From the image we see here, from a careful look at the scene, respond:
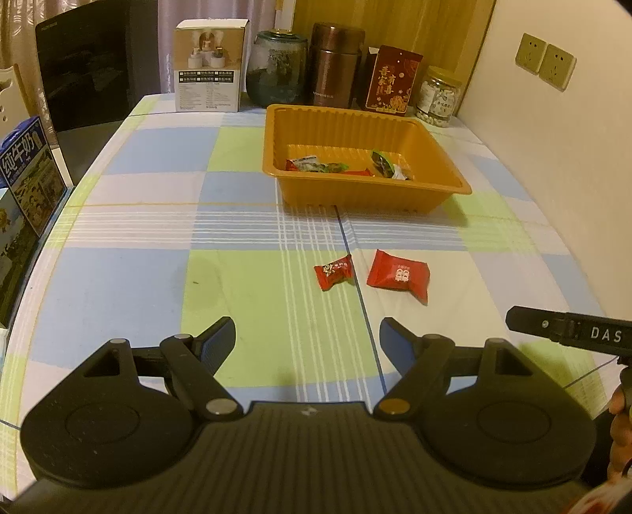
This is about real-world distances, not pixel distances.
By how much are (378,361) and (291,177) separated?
0.21 meters

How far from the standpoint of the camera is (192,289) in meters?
0.27

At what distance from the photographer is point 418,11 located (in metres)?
0.49

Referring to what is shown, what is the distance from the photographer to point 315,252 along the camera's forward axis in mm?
330

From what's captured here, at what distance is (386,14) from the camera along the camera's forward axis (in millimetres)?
503

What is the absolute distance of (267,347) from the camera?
247mm

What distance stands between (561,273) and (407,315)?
0.34m

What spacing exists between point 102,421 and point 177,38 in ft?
1.91

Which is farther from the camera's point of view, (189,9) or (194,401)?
(189,9)

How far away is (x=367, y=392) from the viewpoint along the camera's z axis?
23.1cm

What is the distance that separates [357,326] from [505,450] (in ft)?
0.78

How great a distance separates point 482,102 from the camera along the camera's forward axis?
24.43 inches

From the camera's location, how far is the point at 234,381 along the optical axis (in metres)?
0.22

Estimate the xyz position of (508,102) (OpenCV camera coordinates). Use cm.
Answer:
(48.5, -35.7, 52.7)

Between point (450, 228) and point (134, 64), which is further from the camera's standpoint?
point (134, 64)

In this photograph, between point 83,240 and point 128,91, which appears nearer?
point 83,240

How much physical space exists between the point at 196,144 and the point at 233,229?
0.21 meters

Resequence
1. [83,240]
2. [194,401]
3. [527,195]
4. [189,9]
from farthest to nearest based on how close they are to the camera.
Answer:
[189,9], [527,195], [83,240], [194,401]

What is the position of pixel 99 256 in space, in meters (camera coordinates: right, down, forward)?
(-0.237, 0.007, 0.274)

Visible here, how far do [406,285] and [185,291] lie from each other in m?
0.22

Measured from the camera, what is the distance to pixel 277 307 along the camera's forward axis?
10.87 inches

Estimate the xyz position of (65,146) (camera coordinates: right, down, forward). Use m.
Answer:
(-0.777, -0.333, 0.657)

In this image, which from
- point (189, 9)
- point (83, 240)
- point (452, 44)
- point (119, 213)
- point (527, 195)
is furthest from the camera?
point (189, 9)
